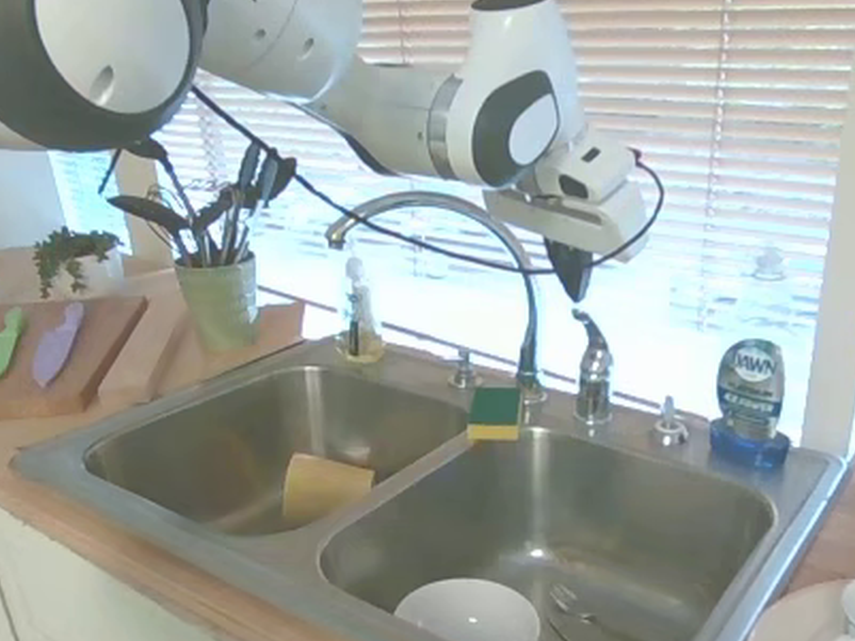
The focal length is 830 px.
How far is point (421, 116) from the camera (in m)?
0.693
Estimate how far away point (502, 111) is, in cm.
66.6
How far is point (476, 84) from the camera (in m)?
0.673
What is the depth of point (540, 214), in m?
0.861
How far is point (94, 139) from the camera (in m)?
0.367
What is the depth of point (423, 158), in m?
0.709
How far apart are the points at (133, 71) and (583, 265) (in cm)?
60.0
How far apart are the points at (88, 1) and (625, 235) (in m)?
0.542
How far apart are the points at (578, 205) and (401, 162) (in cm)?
17.3
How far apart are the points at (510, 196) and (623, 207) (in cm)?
14.8
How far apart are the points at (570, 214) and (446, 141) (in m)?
0.188
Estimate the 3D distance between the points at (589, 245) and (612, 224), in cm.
6.0
